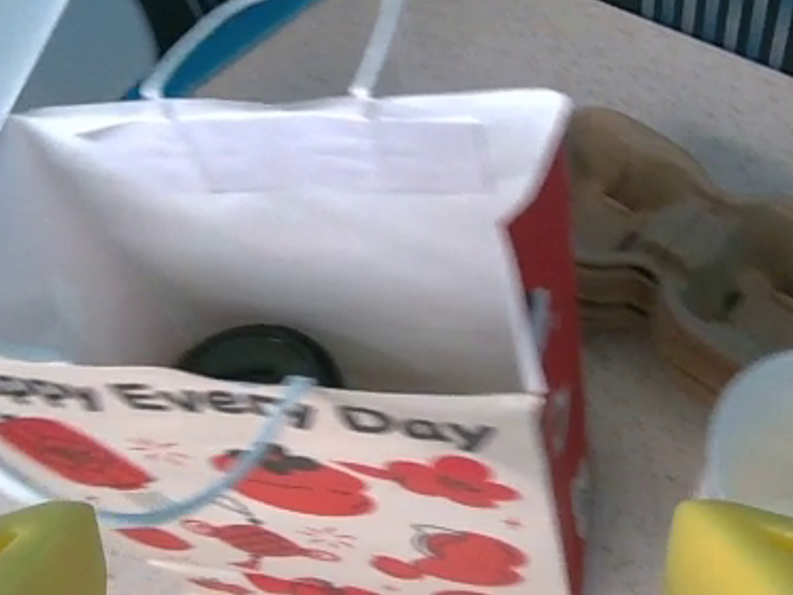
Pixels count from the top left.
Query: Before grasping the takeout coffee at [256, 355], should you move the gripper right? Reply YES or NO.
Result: NO.
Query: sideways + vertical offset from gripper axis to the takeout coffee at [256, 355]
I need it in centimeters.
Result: Left: 5.5 cm; down: 15.2 cm.
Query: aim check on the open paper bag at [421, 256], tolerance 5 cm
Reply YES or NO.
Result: NO.
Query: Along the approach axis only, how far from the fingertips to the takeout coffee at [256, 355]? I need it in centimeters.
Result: 25.7 cm.
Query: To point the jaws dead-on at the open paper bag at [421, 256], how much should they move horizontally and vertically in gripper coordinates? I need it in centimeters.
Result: Right: 1.9 cm; down: 9.2 cm.
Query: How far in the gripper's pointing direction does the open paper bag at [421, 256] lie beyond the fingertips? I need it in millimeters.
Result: 241 mm.
